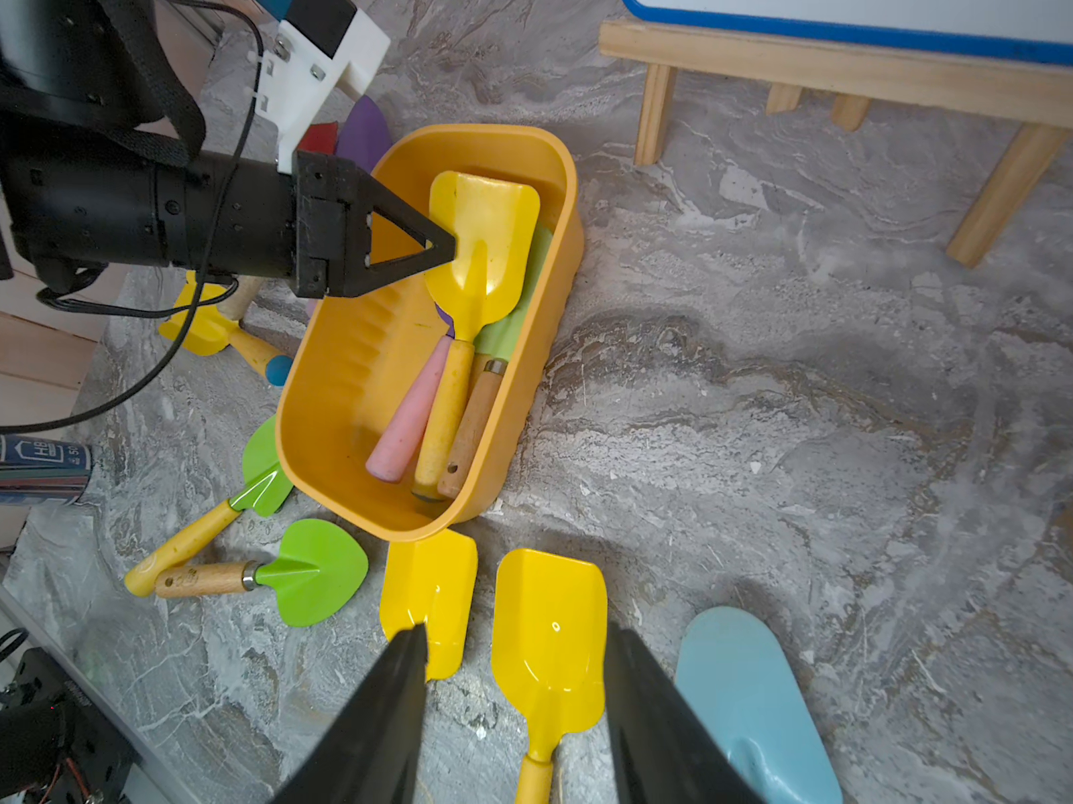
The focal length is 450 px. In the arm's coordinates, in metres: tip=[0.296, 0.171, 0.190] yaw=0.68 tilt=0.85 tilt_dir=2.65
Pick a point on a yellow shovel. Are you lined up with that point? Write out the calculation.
Yellow shovel: pixel (551, 590)
Where the gripper would land if it went straight down: (648, 586)
Gap right in the picture ≈ -0.053 m
Gap up in the picture ≈ -0.003 m
Picture right, in the arm's axes = (cos(yaw), sin(yaw)) = (cos(0.68), sin(0.68)) = (0.778, 0.629)
Picture up, in the arm's axes = (-sin(yaw), cos(yaw)) = (-0.629, 0.778)
Move = gap right × picture right + gap up × picture up = -0.053 × (0.778, 0.629) + (-0.003) × (-0.629, 0.778) = (-0.039, -0.036) m
New position = tip + move = (0.296, 0.171) + (-0.039, -0.036) = (0.257, 0.135) m
Length of the move = √((-0.039)² + (-0.036)²) = 0.053 m
Lined up (within 0.02 m)? 0.053 ≥ 0.02, so no
